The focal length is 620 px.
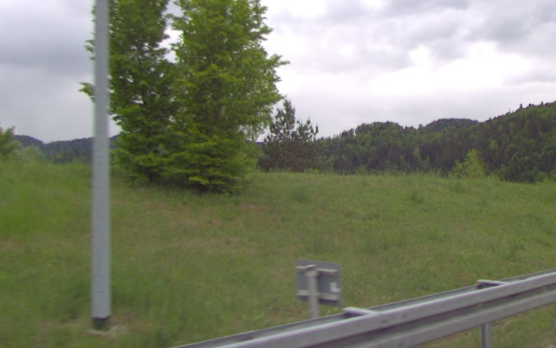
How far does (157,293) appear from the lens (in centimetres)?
758

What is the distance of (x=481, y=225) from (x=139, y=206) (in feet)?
31.4

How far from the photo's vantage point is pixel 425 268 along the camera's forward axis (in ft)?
37.1

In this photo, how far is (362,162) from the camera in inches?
982

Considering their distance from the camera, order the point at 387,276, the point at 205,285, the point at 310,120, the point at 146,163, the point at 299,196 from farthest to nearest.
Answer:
the point at 310,120 → the point at 299,196 → the point at 146,163 → the point at 387,276 → the point at 205,285

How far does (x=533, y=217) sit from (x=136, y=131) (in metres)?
12.6

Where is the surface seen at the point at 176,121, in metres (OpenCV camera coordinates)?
(-2.52, -1.26, 15.84)

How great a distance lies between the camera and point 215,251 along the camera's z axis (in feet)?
34.7

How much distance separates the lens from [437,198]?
19.7 metres

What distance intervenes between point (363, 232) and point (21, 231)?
7.03m

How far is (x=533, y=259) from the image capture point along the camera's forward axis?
13741mm

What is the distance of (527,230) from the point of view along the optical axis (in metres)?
17.6

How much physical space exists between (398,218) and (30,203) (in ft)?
29.0

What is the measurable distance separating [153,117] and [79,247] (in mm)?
6100

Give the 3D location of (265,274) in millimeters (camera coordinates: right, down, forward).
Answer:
(-174, 1499, 9531)

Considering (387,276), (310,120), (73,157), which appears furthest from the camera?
(310,120)

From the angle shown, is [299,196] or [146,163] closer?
[146,163]

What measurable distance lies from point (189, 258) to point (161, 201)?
394 centimetres

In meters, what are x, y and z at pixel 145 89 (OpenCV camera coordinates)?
(-3.17, -1.97, 15.39)

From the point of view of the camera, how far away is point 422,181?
23.0 metres

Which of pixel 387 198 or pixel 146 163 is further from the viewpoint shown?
pixel 387 198

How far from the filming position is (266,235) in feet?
40.8

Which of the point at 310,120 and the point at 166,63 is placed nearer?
the point at 166,63
